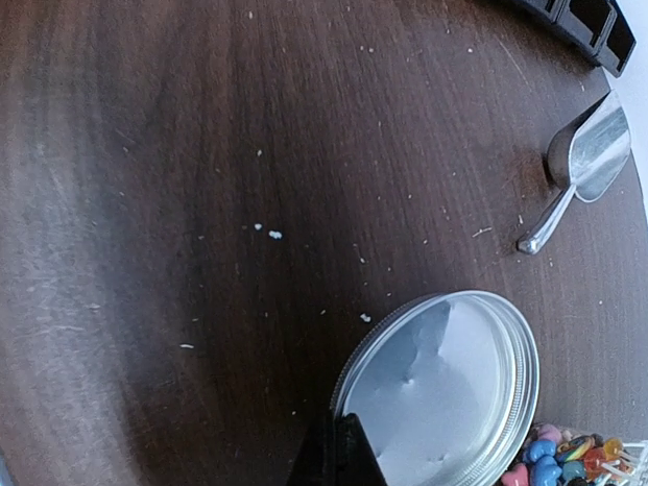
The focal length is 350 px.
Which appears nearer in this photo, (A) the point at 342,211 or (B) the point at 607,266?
(A) the point at 342,211

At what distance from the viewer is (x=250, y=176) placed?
12.9cm

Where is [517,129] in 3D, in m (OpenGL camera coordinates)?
(0.137, 0.080, -0.217)

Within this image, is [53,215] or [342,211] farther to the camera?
[342,211]

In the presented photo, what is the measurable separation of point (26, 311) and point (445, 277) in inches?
6.94

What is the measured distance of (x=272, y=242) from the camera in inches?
5.12

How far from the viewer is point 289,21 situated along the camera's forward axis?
0.145m

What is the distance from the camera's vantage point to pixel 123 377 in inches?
3.94

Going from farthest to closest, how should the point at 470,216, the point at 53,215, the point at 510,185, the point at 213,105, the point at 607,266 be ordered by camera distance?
the point at 607,266 > the point at 510,185 > the point at 470,216 > the point at 213,105 > the point at 53,215

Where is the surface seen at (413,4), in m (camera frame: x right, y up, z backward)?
(0.058, 0.154, -0.188)

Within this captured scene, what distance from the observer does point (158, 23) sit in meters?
0.118

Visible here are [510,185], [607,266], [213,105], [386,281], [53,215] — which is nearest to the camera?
[53,215]

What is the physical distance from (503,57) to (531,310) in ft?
0.630

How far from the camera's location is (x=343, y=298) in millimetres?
140

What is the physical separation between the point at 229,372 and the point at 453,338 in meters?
0.079

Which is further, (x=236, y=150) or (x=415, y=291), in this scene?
(x=415, y=291)

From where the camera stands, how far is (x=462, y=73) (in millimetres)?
197

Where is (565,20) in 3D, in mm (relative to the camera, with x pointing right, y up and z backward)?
(235, 218, -242)

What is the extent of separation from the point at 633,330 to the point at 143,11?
540 millimetres

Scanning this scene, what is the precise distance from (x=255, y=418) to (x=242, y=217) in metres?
0.074

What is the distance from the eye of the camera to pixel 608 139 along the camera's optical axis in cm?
20.2

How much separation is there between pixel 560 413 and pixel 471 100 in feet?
0.789

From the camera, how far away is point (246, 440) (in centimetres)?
11.5
